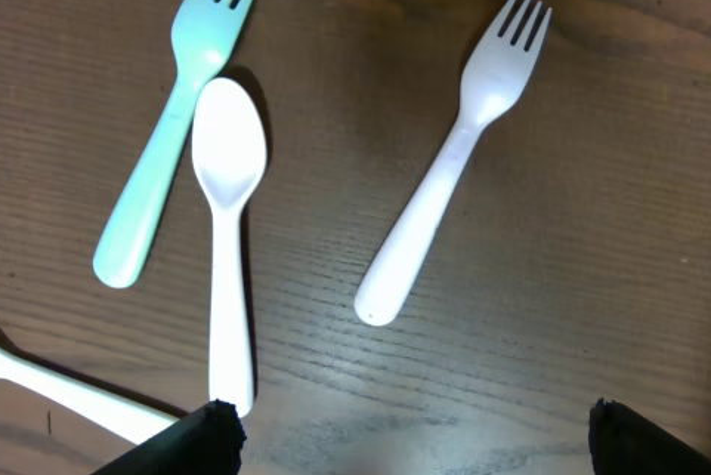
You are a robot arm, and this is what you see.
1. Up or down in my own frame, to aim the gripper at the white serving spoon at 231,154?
up
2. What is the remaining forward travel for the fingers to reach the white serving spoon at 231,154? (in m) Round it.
approx. 0.14 m
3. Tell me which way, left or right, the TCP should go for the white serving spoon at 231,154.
left
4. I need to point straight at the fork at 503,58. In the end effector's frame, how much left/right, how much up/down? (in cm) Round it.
4 cm right, then 6 cm up
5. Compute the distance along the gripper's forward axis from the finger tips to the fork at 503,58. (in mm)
approx. 141 mm
